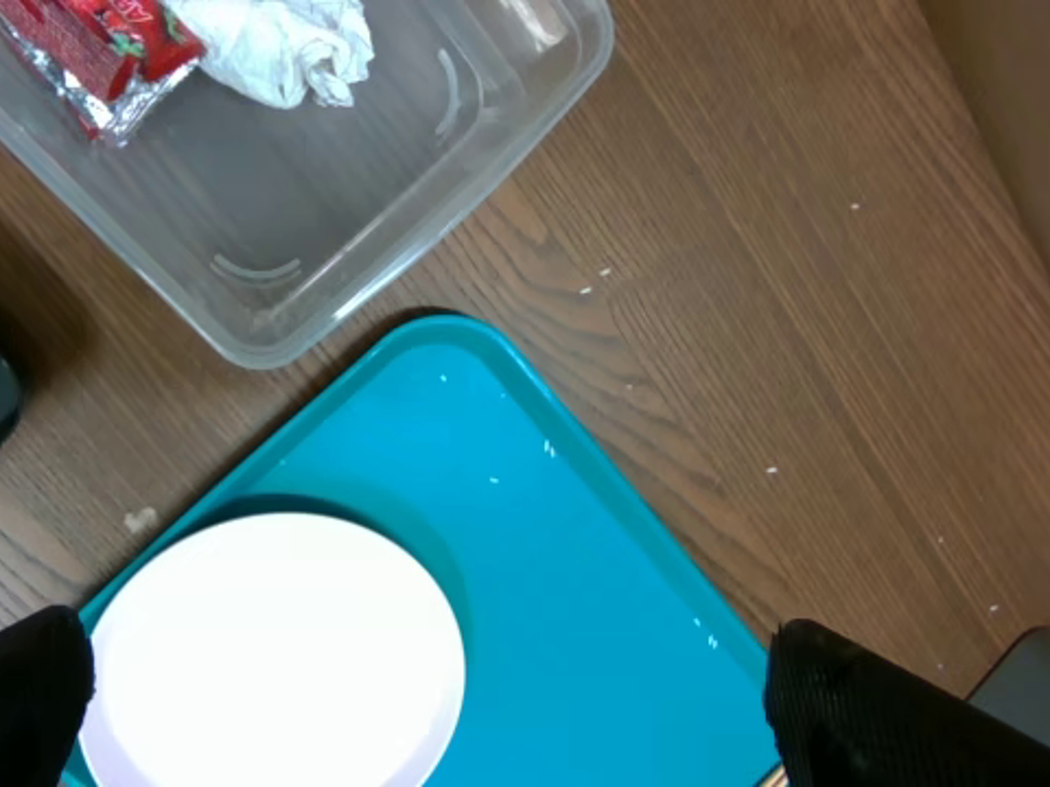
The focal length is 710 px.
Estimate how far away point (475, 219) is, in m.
0.355
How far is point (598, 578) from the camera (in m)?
0.400
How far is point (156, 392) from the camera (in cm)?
32.9
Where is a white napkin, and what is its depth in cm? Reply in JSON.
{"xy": [289, 44], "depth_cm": 27.8}
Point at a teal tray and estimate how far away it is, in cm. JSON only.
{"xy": [440, 451], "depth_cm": 36.5}
